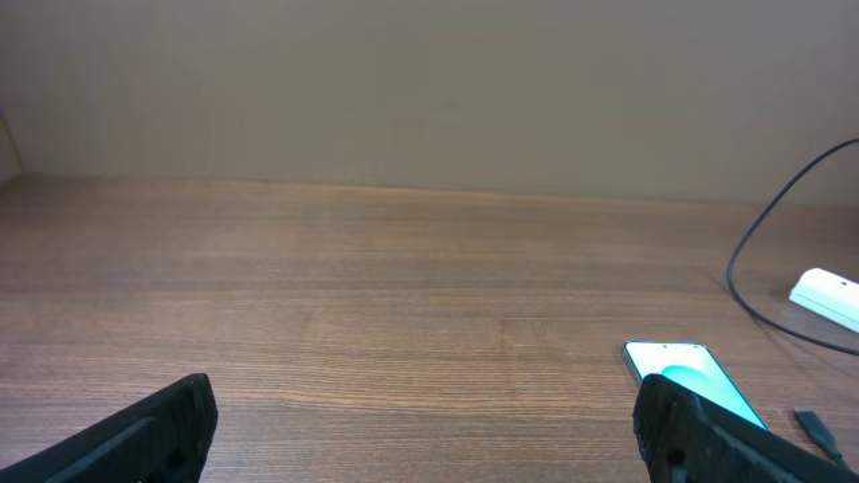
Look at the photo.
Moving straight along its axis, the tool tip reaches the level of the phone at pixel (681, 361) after 19 cm.
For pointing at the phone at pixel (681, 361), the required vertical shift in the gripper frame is down.
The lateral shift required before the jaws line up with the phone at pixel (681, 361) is 20 cm to the right.
